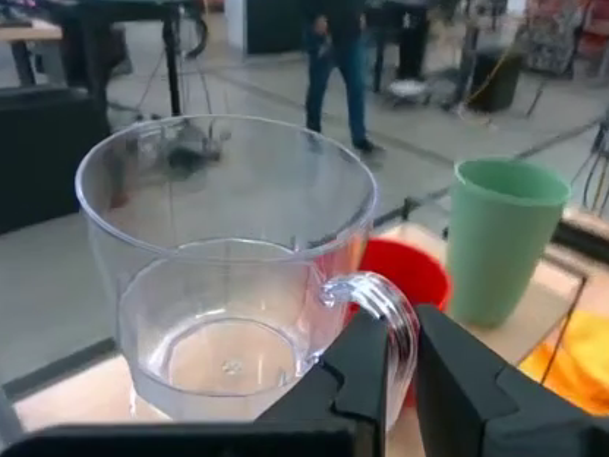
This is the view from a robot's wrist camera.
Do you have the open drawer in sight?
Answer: no
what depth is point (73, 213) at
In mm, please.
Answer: Approximately 2372 mm.
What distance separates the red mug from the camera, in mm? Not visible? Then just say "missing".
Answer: Approximately 305 mm.
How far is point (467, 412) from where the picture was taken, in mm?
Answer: I'd estimate 59 mm.
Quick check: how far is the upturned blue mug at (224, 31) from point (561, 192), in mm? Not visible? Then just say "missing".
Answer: missing
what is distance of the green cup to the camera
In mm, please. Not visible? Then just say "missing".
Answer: Roughly 323 mm from the viewpoint.
